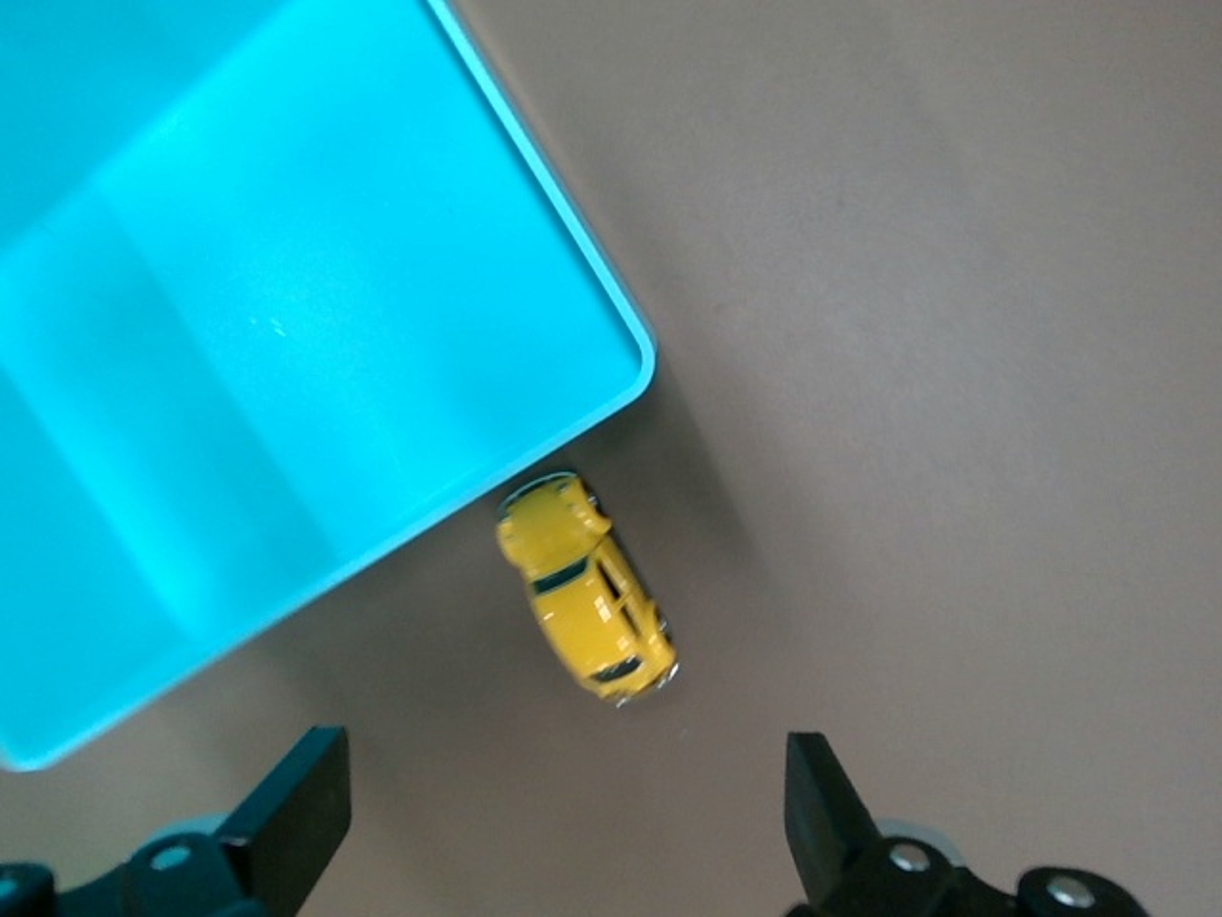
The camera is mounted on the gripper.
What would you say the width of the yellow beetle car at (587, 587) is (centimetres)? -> Maybe 4.9 cm.
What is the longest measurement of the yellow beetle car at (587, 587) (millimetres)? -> around 112 mm
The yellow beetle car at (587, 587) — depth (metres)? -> Looks like 0.319 m.
